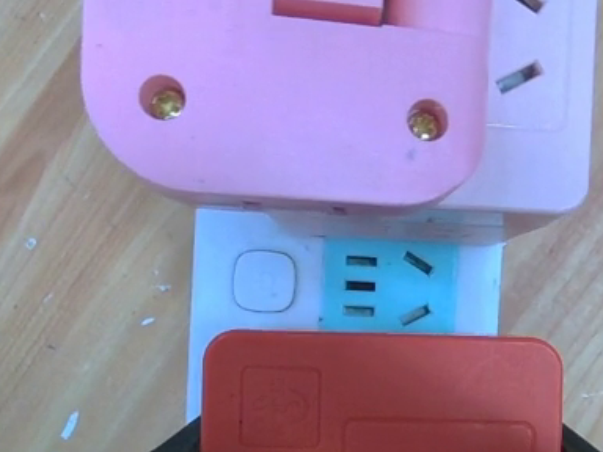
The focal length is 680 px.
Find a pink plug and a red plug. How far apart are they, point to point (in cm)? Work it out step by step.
Pink plug: pixel (285, 57), depth ≈ 9.1 cm
Red plug: pixel (382, 437), depth ≈ 10.7 cm
Gap across the image ≈ 5.5 cm
Depth gap = 10.7 - 9.1 = 1.6 cm
Total distance = √(gap across the image² + depth gap²) = √(5.5² + 1.6²) = 5.7 cm
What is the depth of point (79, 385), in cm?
19.8
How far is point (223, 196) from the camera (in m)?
0.092
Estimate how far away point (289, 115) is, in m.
0.092
